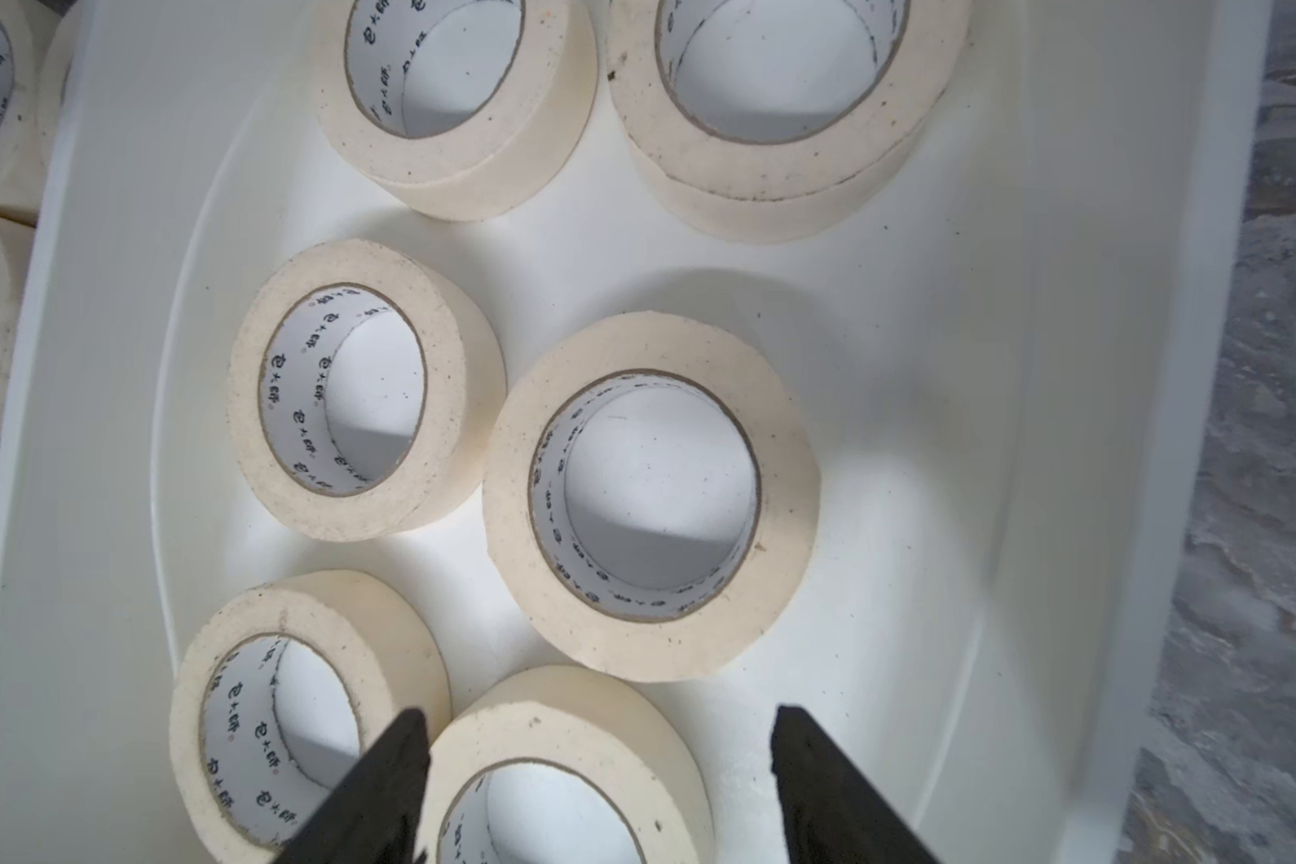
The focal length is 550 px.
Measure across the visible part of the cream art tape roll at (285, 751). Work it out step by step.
Physical span ≈ 12.1 cm
Edge pixels: (179, 788), (410, 607)
Span in the image = √((410 − 179)² + (788 − 607)²) = 293 px
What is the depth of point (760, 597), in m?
0.176
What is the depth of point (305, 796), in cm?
25.0
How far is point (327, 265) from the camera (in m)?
0.226
